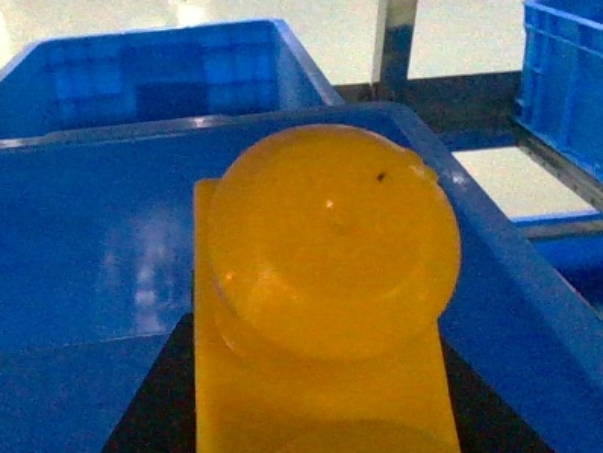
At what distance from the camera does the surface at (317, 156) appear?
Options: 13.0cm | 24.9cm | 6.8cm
6.8cm
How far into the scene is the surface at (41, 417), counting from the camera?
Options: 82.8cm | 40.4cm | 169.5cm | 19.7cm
40.4cm
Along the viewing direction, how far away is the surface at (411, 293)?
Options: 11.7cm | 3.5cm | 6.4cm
6.4cm
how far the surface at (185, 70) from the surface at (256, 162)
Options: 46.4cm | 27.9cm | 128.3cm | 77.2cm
77.2cm
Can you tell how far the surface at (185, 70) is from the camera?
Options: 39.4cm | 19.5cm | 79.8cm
79.8cm
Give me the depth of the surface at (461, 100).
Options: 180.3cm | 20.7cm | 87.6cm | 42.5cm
87.6cm
